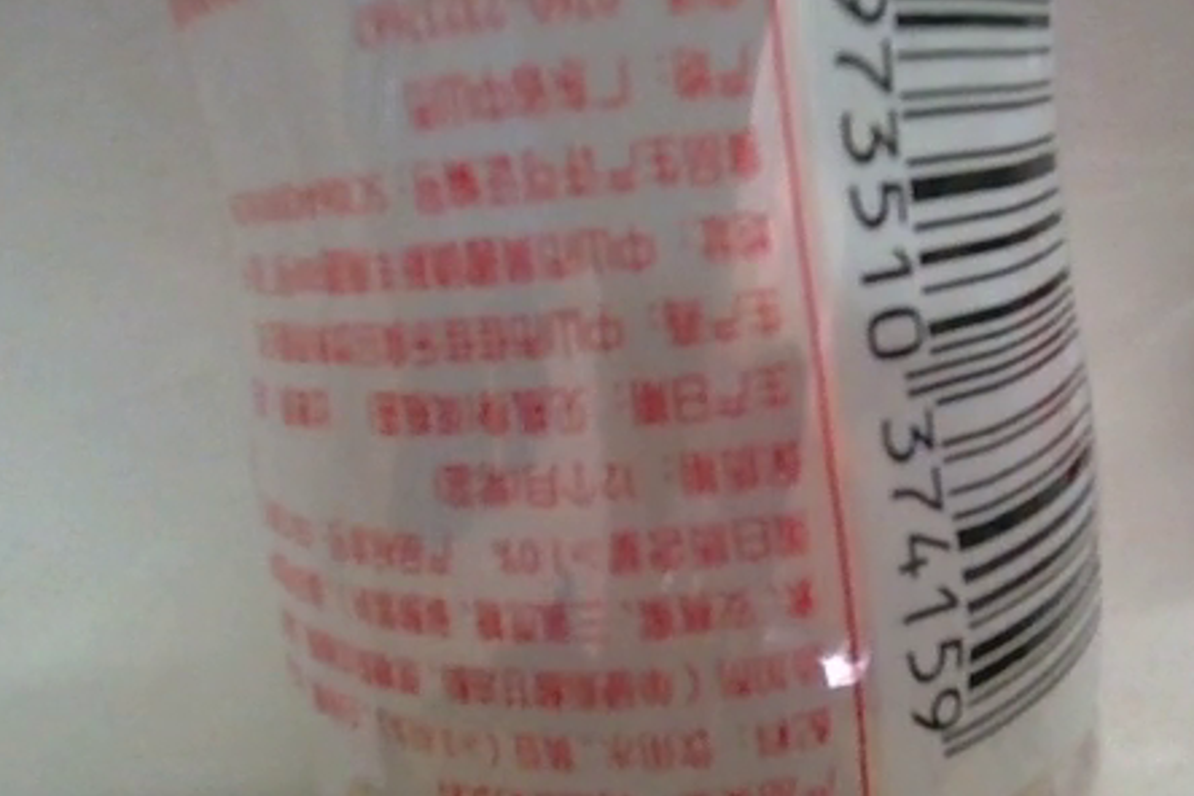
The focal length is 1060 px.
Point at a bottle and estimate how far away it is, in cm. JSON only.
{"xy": [662, 372], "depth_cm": 5.0}
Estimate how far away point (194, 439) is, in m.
0.096
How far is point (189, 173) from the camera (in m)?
0.092
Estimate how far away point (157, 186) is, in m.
0.092
